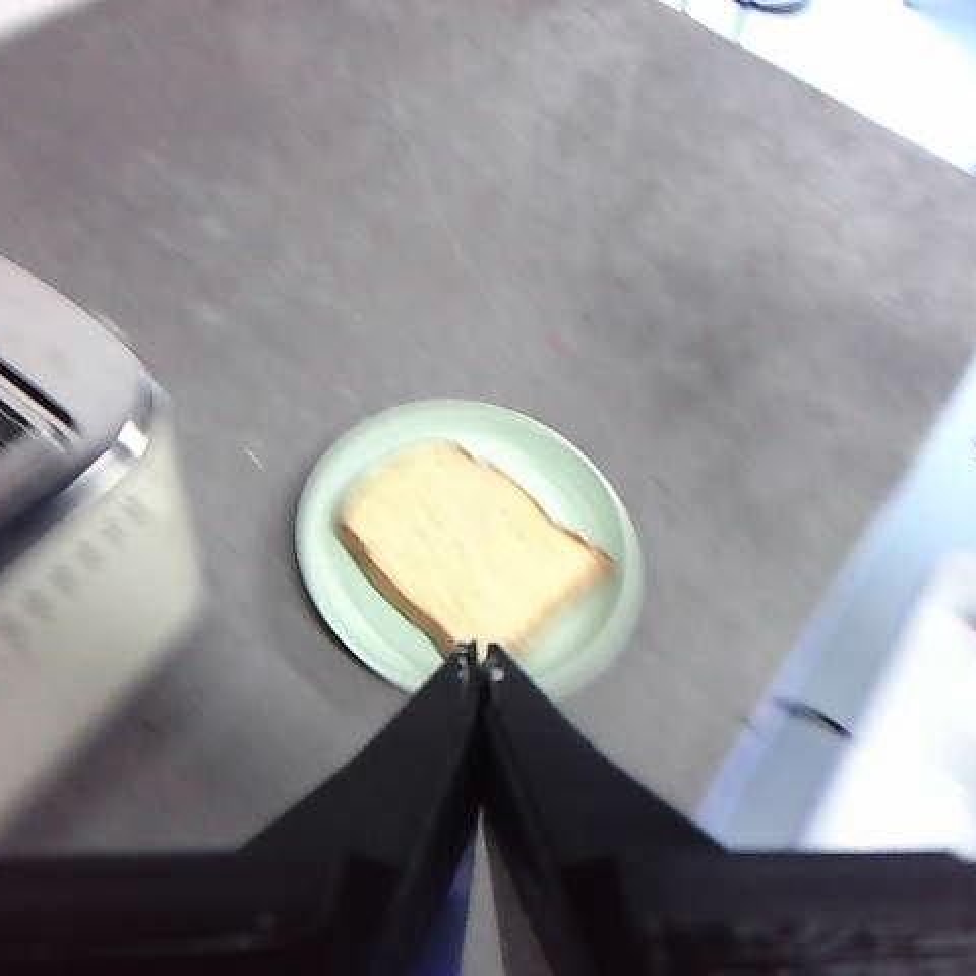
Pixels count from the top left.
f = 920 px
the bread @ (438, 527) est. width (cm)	14.4
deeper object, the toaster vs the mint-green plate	mint-green plate
